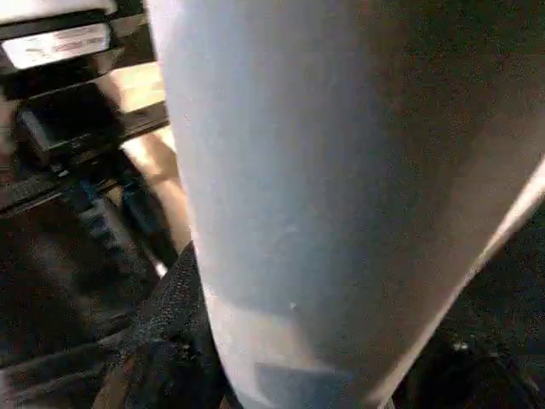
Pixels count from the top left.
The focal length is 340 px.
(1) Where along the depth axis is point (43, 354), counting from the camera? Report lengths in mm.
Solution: 143
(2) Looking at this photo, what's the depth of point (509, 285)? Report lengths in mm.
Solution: 185
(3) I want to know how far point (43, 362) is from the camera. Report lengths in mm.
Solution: 141
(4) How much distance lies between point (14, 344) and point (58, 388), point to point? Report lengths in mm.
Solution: 31
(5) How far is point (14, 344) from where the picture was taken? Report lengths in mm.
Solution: 145
